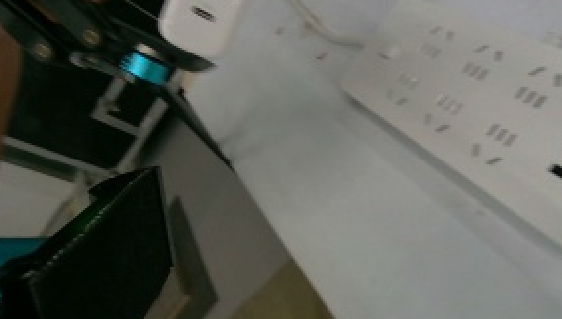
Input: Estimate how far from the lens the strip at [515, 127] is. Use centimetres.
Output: The strip at [515, 127] sits about 22.3 centimetres away.
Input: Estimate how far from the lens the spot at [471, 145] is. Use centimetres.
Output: The spot at [471, 145] sits about 23.9 centimetres away.
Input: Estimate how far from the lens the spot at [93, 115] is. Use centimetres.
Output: The spot at [93, 115] sits about 204.5 centimetres away.
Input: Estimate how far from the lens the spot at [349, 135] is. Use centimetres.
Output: The spot at [349, 135] sits about 36.0 centimetres away.
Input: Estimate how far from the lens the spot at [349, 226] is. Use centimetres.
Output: The spot at [349, 226] sits about 32.1 centimetres away.
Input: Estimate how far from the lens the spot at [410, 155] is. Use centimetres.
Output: The spot at [410, 155] sits about 30.4 centimetres away.
